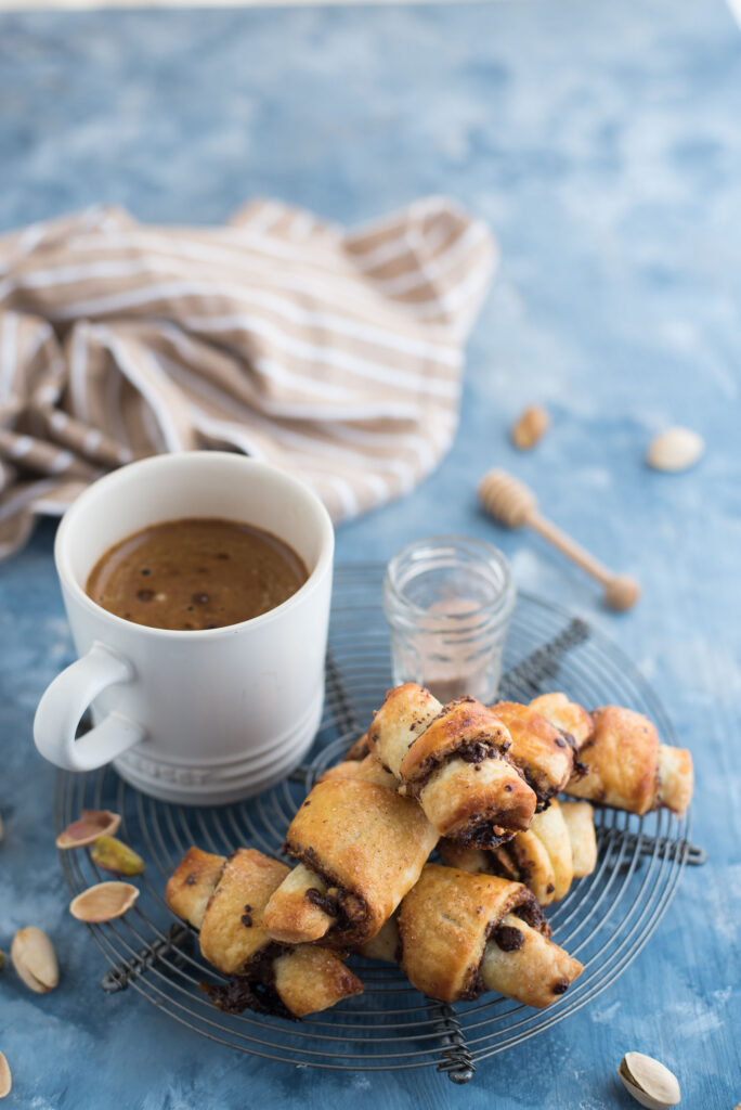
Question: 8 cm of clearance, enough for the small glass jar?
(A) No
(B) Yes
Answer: B

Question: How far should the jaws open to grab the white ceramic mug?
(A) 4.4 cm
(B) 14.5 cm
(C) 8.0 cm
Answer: C

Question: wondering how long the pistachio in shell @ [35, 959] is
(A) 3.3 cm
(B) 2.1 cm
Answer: B

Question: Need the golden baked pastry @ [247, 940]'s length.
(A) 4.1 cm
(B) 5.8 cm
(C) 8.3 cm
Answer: B

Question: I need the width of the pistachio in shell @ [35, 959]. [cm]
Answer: 1.3 cm

